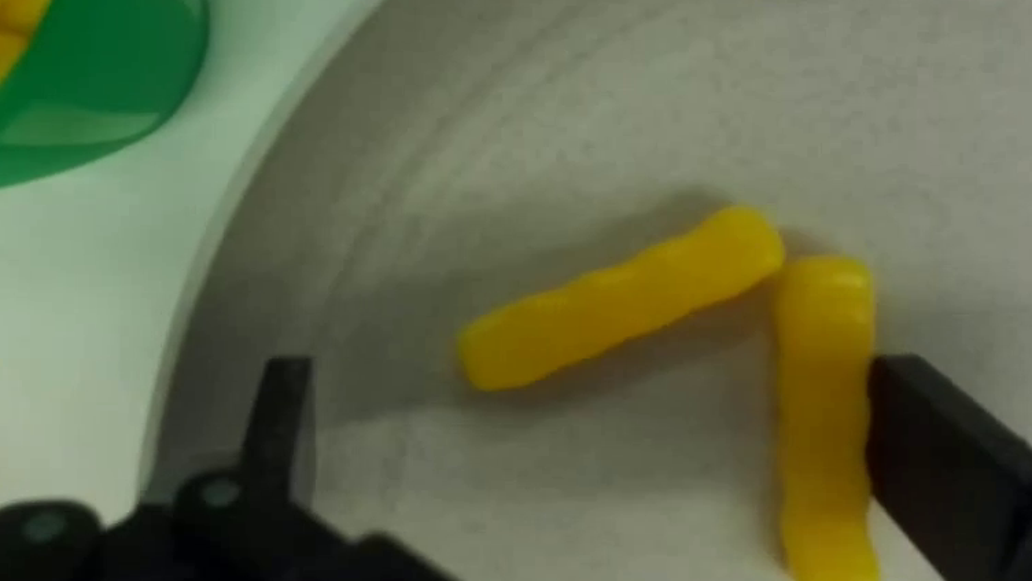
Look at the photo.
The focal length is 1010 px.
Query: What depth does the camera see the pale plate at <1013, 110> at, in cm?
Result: about 16.0 cm
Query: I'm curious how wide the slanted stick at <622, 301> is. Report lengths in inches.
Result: about 0.5 in
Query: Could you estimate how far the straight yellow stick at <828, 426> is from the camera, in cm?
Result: about 15.9 cm
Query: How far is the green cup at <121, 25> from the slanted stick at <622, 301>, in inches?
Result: about 3.4 in
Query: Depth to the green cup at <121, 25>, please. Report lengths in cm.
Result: about 12.8 cm
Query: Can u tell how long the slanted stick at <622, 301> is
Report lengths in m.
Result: about 0.055 m
